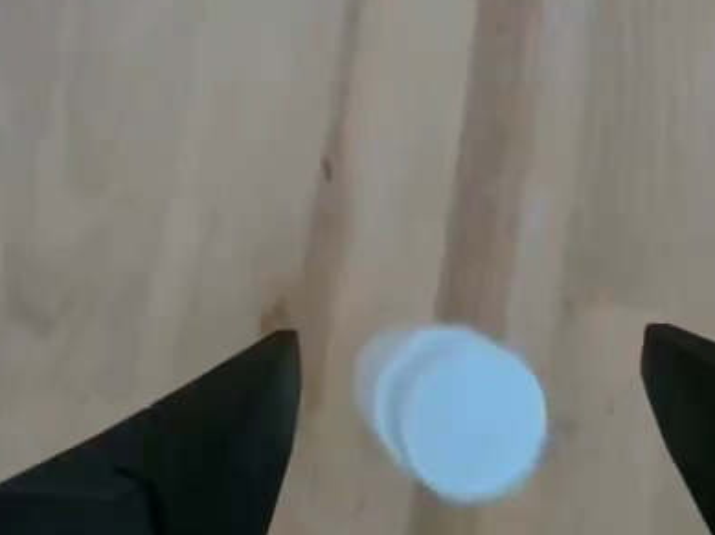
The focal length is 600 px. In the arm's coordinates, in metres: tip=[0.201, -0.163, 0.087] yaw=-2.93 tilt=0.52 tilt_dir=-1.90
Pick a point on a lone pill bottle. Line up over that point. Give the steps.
Lone pill bottle: at (451, 414)
Where the gripper would land: (357, 322)
Offset right in the image ≈ 0.009 m
Offset up in the image ≈ -0.019 m
Image right, in the arm's axes = (cos(yaw), sin(yaw)) = (cos(-2.93), sin(-2.93)) = (-0.978, -0.210)
Image up, in the arm's axes = (-sin(yaw), cos(yaw)) = (0.210, -0.978)
Move = offset right × image right + offset up × image up = 0.009 × (-0.978, -0.210) + (-0.019) × (0.210, -0.978) = (-0.013, 0.017) m
Target = tip + move = (0.201, -0.163) + (-0.013, 0.017) = (0.188, -0.146) m
Length of the move = √((-0.013)² + 0.017²) = 0.021 m
Lined up before the move (within 0.02 m)? 0.021 ≥ 0.02, so no
